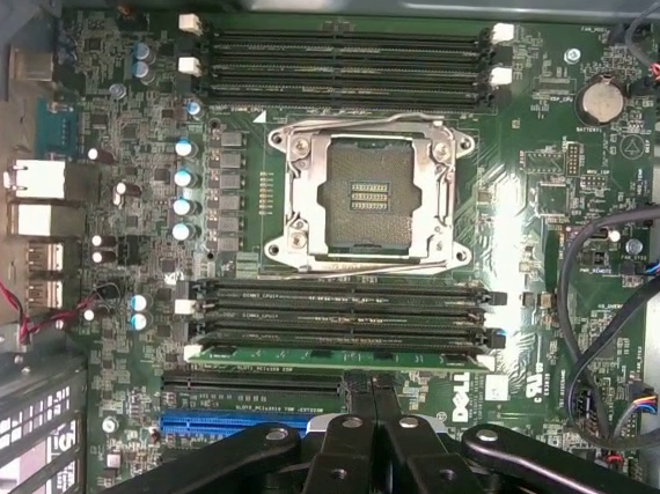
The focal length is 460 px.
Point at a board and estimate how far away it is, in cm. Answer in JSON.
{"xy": [544, 172], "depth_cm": 22.8}
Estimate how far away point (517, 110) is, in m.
0.228
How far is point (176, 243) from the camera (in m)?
0.231
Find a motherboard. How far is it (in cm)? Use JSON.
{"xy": [325, 201], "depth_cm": 22.6}
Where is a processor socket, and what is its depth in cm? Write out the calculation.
Position in the image: (369, 182)
Opposite edges: (285, 194), (454, 194)
Span in pixels = 454 − 285 = 169 px
Actual span ≈ 8.4 cm
Depth = focal length × actual span ÷ span in pixels = 460 × 8.4 ÷ 169 = 22.9 cm
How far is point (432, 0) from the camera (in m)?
0.216
